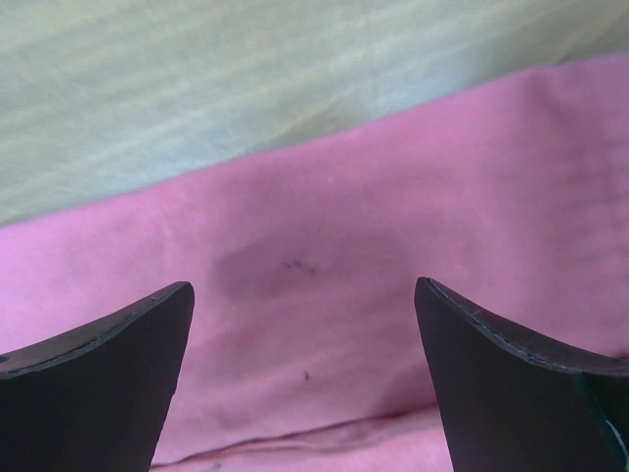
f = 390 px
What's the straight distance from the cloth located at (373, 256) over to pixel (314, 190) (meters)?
0.038 meters
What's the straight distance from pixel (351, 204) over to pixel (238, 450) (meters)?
0.135 meters
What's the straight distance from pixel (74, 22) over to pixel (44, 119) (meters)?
0.042 meters
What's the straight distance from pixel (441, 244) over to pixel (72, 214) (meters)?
0.165 meters
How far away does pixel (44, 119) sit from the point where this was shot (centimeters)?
16.6 centimeters
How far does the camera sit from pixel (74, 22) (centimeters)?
15.7 centimeters
